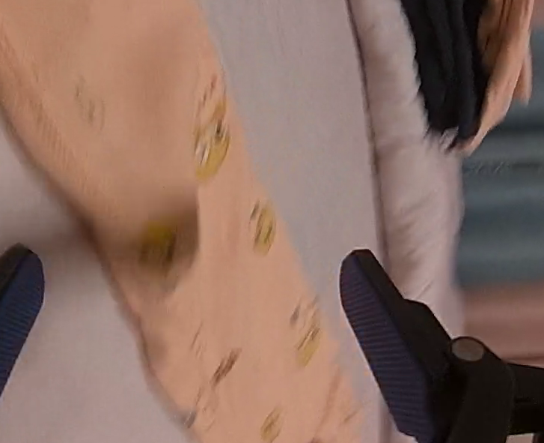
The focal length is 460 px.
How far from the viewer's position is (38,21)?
0.261 ft

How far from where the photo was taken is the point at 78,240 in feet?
0.312

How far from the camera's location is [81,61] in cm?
9.3

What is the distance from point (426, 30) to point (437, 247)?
0.239 m

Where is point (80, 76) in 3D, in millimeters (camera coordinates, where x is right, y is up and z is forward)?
(-43, 32, 92)

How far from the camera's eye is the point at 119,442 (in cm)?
10.6

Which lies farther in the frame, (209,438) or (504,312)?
(504,312)

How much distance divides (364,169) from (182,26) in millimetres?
264

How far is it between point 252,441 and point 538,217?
131.3cm

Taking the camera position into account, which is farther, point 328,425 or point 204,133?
point 328,425

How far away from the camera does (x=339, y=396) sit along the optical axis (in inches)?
12.26

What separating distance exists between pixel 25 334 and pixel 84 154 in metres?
0.042

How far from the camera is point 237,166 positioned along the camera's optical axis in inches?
6.40

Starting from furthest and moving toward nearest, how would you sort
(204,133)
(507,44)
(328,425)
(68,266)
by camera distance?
(507,44)
(328,425)
(204,133)
(68,266)

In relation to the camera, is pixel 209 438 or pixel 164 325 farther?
pixel 209 438

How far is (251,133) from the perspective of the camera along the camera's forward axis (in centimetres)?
17.3

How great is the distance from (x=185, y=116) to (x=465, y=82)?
398 mm

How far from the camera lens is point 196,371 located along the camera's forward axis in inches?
5.52

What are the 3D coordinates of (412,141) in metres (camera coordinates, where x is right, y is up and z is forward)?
(0.146, 0.077, 0.453)

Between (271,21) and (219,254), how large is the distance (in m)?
0.108

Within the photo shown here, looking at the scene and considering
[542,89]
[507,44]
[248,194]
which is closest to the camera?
[248,194]

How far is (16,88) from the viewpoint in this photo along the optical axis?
76 millimetres

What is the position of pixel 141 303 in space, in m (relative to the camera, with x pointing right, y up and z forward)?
(-0.033, -0.022, 0.114)
